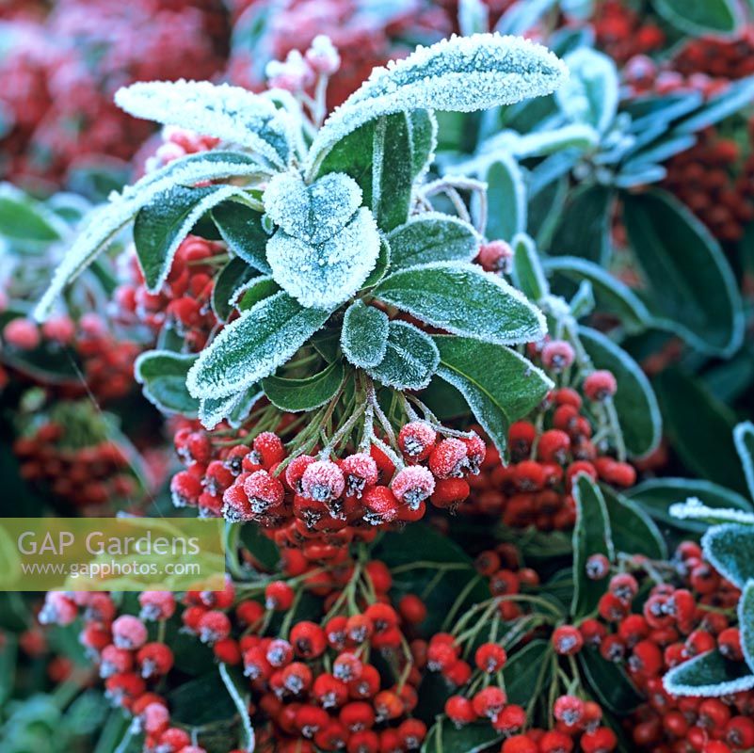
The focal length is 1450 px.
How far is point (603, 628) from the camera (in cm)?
29.6
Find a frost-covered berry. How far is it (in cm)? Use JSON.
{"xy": [264, 491], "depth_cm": 25.0}
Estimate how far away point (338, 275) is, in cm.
24.8
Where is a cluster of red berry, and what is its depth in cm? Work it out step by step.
Pixel: (323, 486)
Opposite edges: (170, 486), (478, 469)
Apparent size = √((478 - 170)² + (486 - 469)²) = 308 px
True size ≈ 5.4 cm
Depth = focal length × true size / apparent size = 1450 × 5.4 / 308 = 25.4 cm
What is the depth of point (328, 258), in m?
0.25
